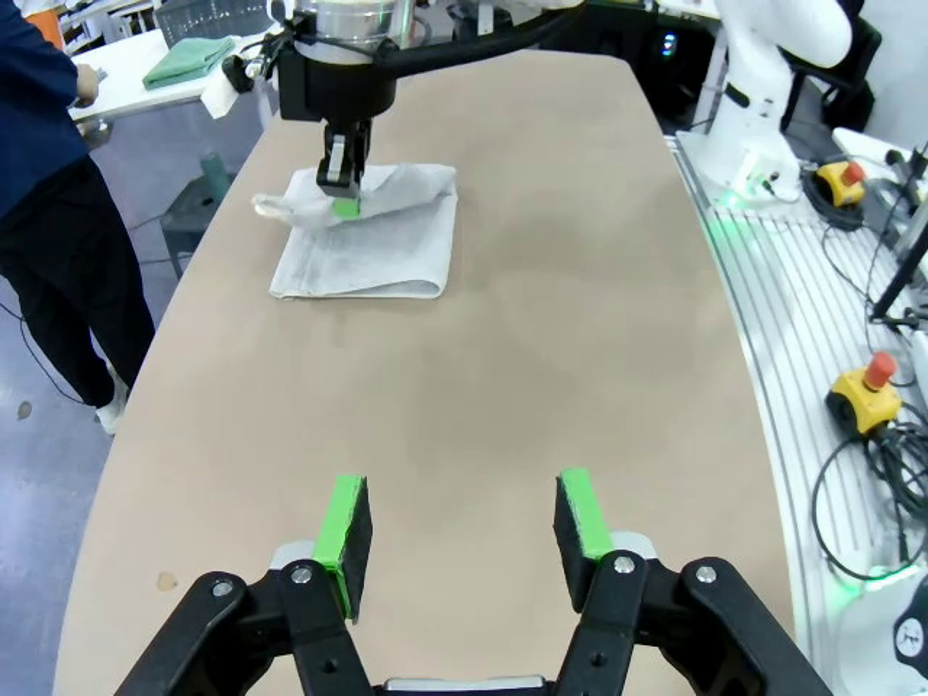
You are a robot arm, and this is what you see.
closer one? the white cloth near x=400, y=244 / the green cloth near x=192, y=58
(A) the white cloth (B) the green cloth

(A)

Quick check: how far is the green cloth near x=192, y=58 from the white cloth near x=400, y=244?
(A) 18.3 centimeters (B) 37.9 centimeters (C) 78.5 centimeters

(C)

